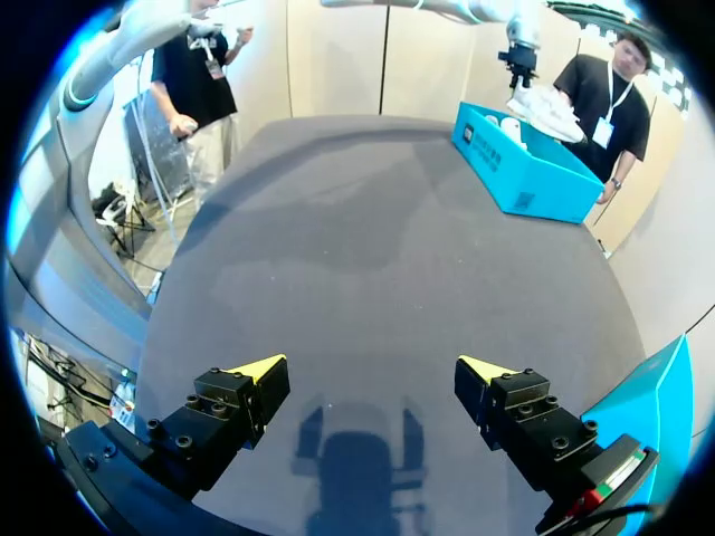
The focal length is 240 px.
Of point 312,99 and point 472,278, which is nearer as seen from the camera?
point 472,278

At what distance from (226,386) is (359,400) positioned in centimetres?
18.5

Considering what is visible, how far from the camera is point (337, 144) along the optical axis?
1.817 feet

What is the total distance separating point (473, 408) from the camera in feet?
0.284

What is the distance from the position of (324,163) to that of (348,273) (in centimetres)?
31.6

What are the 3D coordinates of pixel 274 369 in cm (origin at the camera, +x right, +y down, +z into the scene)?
(-4.5, 4.3, 9.5)

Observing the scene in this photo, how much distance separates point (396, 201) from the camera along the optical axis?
1.352 feet

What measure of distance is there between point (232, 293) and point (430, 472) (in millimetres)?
332

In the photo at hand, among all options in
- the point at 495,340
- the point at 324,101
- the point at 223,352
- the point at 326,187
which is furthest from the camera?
the point at 324,101

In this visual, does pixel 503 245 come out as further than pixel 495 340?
Yes

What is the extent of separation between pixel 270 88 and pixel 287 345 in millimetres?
2047

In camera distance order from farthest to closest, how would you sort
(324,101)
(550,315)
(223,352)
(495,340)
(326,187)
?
(324,101) → (326,187) → (550,315) → (495,340) → (223,352)

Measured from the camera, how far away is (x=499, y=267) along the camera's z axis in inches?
13.24

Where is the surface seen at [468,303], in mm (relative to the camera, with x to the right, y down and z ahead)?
(128, 38, 297)

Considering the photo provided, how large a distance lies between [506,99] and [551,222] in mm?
1603

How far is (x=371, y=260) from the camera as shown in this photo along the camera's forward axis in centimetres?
32.9

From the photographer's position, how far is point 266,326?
0.263 m

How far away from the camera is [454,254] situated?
0.346 meters

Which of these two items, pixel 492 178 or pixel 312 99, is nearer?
pixel 492 178

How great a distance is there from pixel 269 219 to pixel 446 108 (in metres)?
1.659

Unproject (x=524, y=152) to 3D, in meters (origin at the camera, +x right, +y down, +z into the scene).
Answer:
(0.277, -0.224, 0.323)

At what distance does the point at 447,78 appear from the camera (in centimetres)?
116.4

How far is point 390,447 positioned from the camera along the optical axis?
0.193 meters
